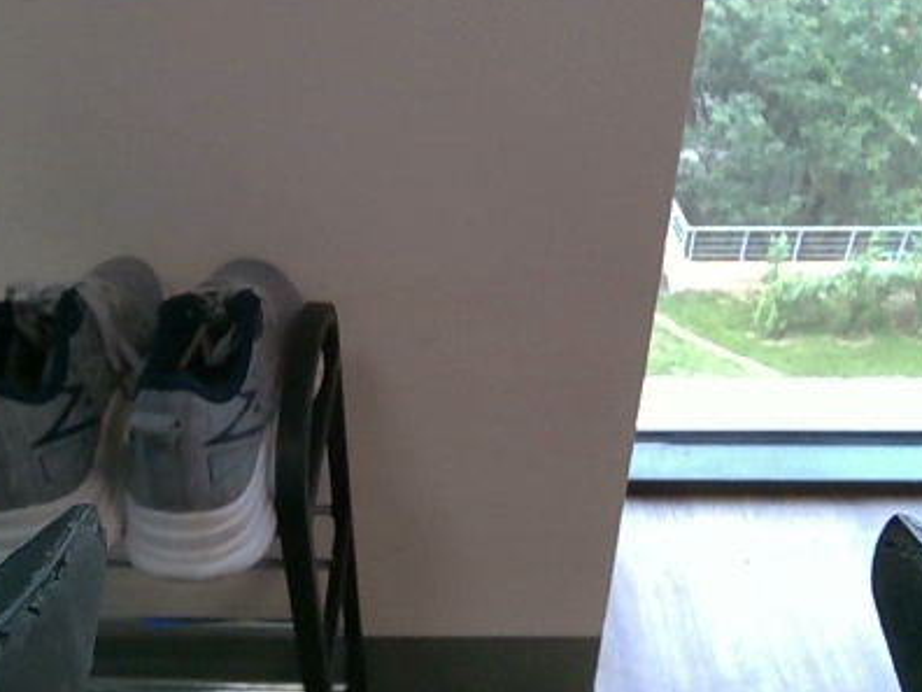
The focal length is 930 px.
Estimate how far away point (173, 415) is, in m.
0.46
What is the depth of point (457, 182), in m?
0.55
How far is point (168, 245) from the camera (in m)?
0.57
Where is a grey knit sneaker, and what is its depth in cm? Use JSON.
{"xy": [199, 506], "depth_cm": 46.3}
